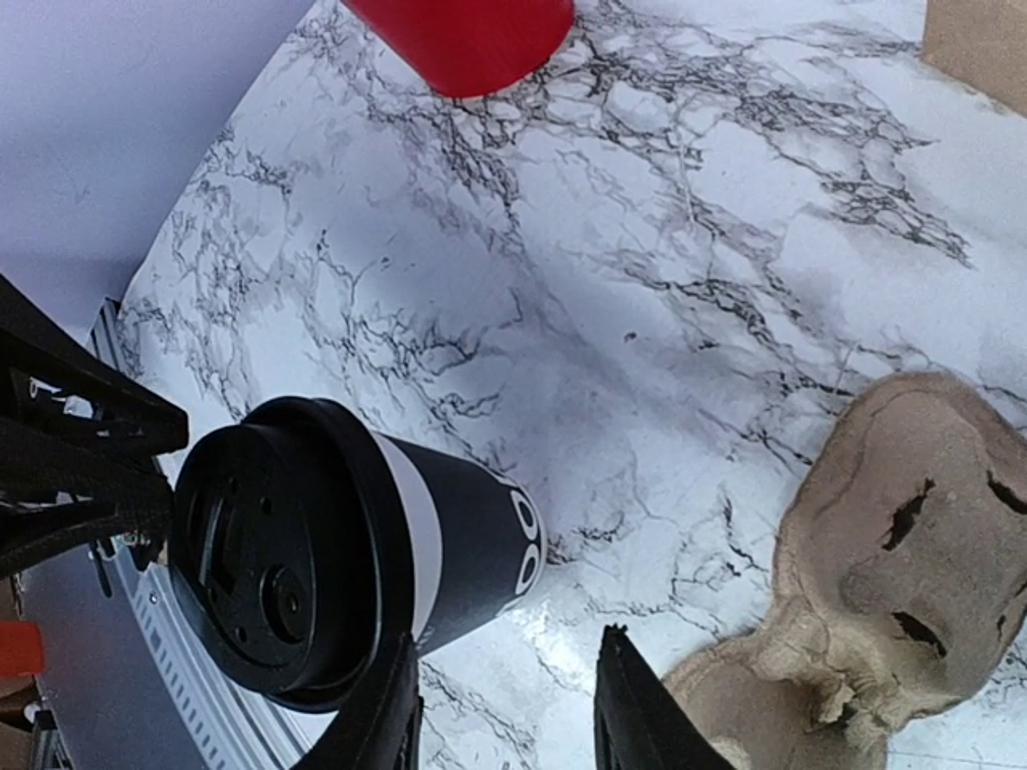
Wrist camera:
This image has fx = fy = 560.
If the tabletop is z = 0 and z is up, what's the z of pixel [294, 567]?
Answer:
Relative to the tabletop, the height of pixel [294, 567] is 12.5 centimeters.
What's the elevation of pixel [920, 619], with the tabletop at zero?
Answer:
Pixel [920, 619] is 4.9 centimeters above the tabletop.
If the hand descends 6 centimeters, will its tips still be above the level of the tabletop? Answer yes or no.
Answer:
yes
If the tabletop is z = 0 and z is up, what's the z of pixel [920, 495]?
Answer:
Pixel [920, 495] is 4.7 centimeters above the tabletop.
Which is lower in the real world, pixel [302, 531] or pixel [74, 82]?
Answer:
Of pixel [302, 531] and pixel [74, 82], pixel [302, 531] is lower.
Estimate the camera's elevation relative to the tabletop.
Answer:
The camera is 20.9 centimeters above the tabletop.
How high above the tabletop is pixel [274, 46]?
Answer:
Measured up from the tabletop, pixel [274, 46] is at 0.0 centimeters.
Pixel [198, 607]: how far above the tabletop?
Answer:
Measured up from the tabletop, pixel [198, 607] is at 12.3 centimeters.
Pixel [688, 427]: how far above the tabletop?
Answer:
Measured up from the tabletop, pixel [688, 427] is at 0.0 centimeters.
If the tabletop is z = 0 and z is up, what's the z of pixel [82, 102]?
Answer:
Measured up from the tabletop, pixel [82, 102] is at 13.0 centimeters.
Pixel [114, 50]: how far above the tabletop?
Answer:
Pixel [114, 50] is 13.0 centimeters above the tabletop.
